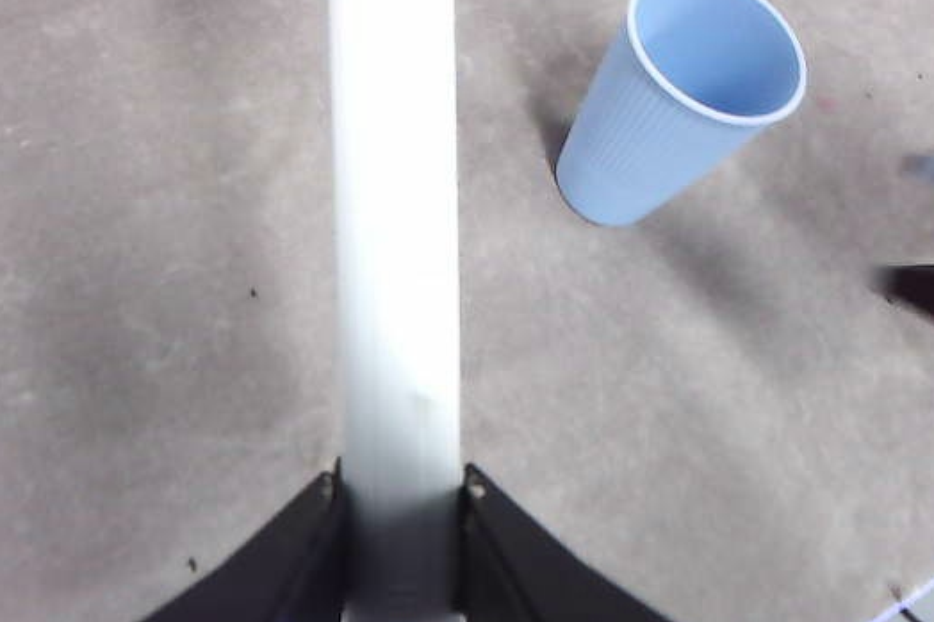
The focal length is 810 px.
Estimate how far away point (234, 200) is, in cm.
38.8
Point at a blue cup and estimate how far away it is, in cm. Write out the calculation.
Position in the image: (703, 68)
Endpoints: (620, 33), (714, 165)
Size in the image = √((714 − 620)² + (165 − 33)²) = 162 px
Real size ≈ 7.3 cm
Depth = focal length × real size ÷ size in the image = 810 × 7.3 ÷ 162 = 36.5 cm
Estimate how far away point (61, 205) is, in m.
0.367
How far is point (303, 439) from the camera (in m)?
0.346
